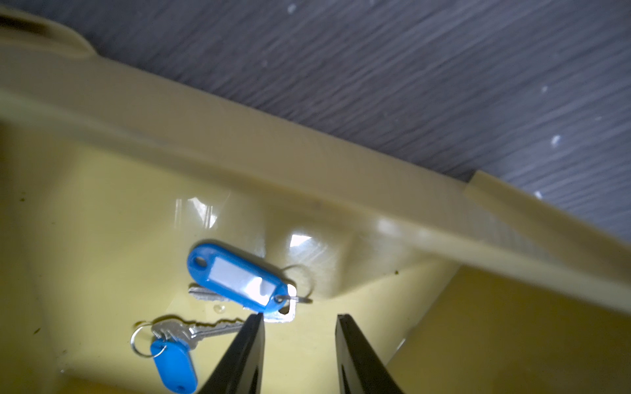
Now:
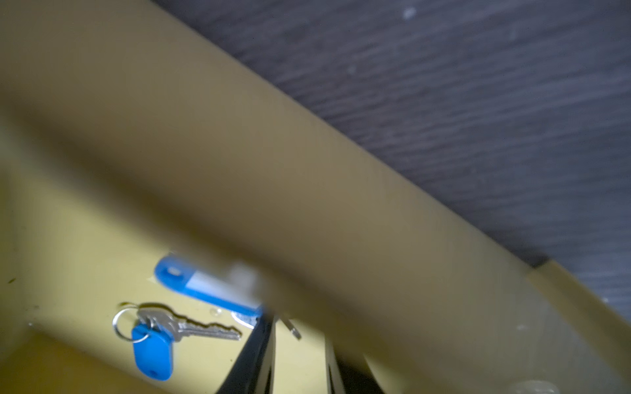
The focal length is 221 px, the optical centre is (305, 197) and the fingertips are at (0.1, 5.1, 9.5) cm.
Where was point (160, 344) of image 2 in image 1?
[178, 355]
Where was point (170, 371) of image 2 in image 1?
[195, 383]
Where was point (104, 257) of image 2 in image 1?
[115, 284]
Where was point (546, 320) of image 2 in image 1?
[497, 228]
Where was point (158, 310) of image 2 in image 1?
[170, 320]
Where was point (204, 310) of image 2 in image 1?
[210, 310]
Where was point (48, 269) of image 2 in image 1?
[71, 309]
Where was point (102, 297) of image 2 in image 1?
[119, 324]
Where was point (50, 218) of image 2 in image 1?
[66, 256]
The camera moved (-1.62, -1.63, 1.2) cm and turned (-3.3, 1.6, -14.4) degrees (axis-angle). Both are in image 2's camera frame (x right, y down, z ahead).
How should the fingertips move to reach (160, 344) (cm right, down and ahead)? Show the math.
Match in image 1: (178, 355)
Lens distortion: small
Corrected for the turn = (178, 355) rotated by (3.3, -1.6, 14.4) degrees = (141, 303)
Parallax in y = 303 - 344 = -41 px
Pixels from centre = 303 - 197 = 106 px
Depth = (focal length * move down - pixels from centre * move ahead) / parallax = (221 * (-1.63) - 106 * 1.2) / (-41) = (-360.23 - 127.2) / (-41) = -487.43 / (-41) = 11.9 cm
Right of the camera: about -7.8 cm
Down from the camera: about 7.4 cm
From the fingertips = (right, down, depth) - fingertips = (-7.8, 7.4, 11.9) - (0.1, 5.1, 9.5) = (-7.9, 2.3, 2.4) cm
Between the fingers? no
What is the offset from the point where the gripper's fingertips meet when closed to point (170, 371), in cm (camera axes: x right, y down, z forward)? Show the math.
Match in image 1: (195, 383)
Lens distortion: small
Corrected for the turn = (195, 383) rotated by (3.3, -1.6, 14.4) degrees = (152, 333)
Parallax in y = 333 - 371 = -38 px
Pixels from centre = 333 - 197 = 136 px
Depth = (focal length * move down - pixels from centre * move ahead) / parallax = (221 * (-1.63) - 136 * 1.2) / (-38) = (-360.23 - 163.2) / (-38) = -523.43 / (-38) = 13.8 cm
Right of the camera: about -8.4 cm
Down from the camera: about 10.2 cm
From the fingertips = (right, down, depth) - fingertips = (-8.4, 10.2, 13.8) - (0.1, 5.1, 9.5) = (-8.5, 5.1, 4.3) cm
Between the fingers? no
